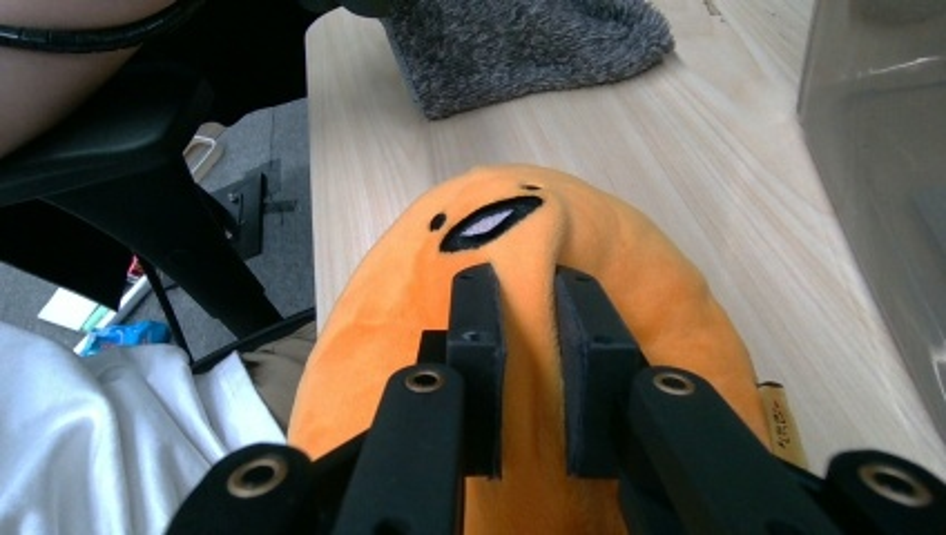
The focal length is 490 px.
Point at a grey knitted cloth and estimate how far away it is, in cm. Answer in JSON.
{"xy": [485, 50], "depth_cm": 27.1}
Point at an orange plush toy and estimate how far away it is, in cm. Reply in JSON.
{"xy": [516, 217], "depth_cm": 11.8}
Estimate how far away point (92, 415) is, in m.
0.278
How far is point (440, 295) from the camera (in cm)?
10.9
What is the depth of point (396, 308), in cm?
11.3
